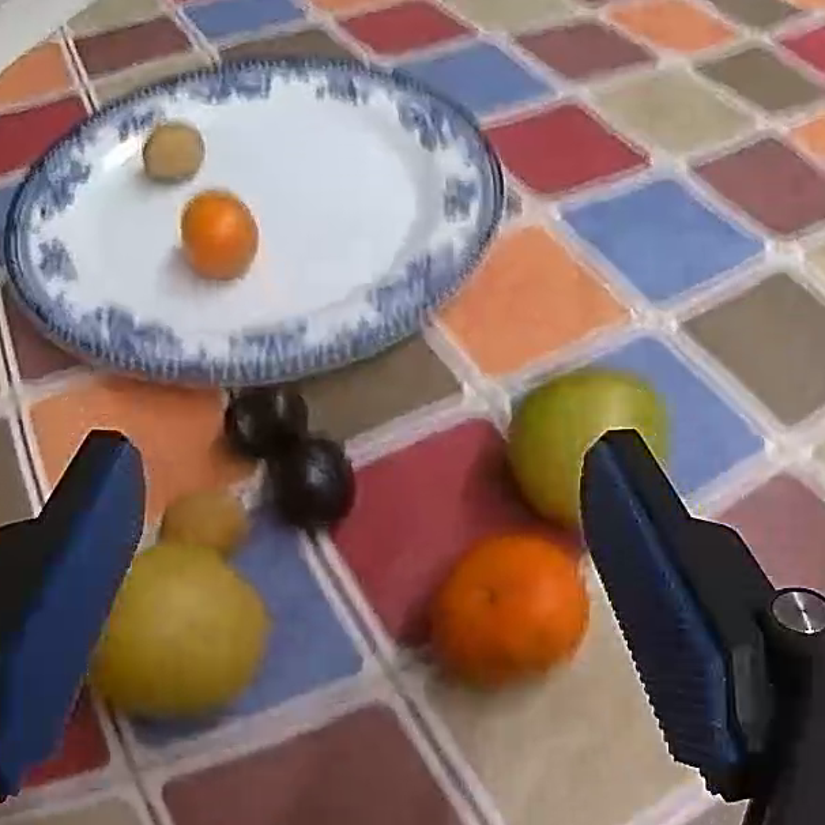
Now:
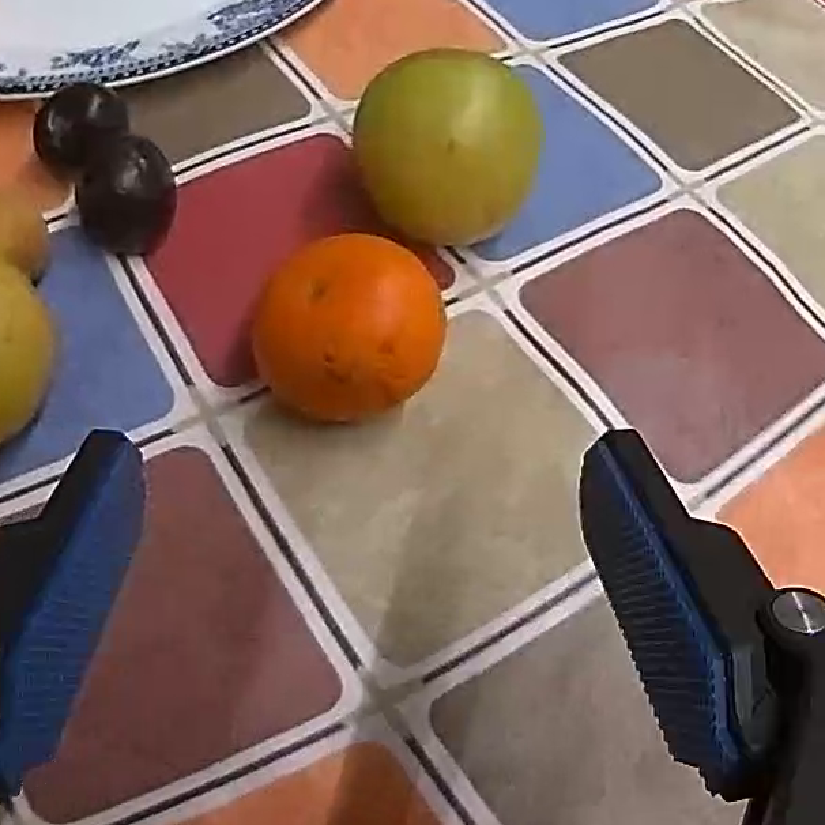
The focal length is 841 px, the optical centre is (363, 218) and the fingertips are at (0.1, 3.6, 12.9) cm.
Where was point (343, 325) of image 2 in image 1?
[509, 620]
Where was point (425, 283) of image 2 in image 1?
[573, 575]
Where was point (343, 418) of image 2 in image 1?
[506, 681]
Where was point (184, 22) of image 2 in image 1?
[345, 302]
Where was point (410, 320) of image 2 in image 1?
[561, 608]
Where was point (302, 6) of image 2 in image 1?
[451, 286]
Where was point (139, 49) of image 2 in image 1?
[309, 334]
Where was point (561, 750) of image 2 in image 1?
out of view
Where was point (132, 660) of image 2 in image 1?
out of view
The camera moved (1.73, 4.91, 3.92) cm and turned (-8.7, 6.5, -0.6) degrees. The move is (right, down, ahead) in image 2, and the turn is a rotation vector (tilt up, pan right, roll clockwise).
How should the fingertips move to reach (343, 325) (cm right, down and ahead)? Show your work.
Same point in image 1: (509, 620)
Lens distortion: too large to triangulate
Estimated depth ≈ 16.6 cm
Right of the camera = (x − centre x) × depth ÷ focal length = (343 − 363) × 16.6 ÷ 841 = -0.4 cm
Down from the camera = (y − centre y) × depth ÷ focal length = (325 − 218) × 16.6 ÷ 841 = 2.1 cm
From the fingertips = (right, down, depth) − fingertips = (-0.4, 2.1, 16.6) − (0.1, 3.6, 12.9) = (-0.5, -1.5, 3.7) cm
Would closing now pinch that exact spot? no
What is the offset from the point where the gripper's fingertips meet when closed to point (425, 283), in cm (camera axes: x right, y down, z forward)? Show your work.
Same point in image 1: (573, 575)
Lens distortion: too large to triangulate
Estimated depth ≈ 17.5 cm
Right of the camera = (x − centre x) × depth ÷ focal length = (425 − 363) × 17.5 ÷ 841 = 1.3 cm
Down from the camera = (y − centre y) × depth ÷ focal length = (283 − 218) × 17.5 ÷ 841 = 1.4 cm
From the fingertips = (right, down, depth) − fingertips = (1.3, 1.4, 17.5) − (0.1, 3.6, 12.9) = (1.2, -2.2, 4.6) cm
Would closing now pinch that exact spot? no
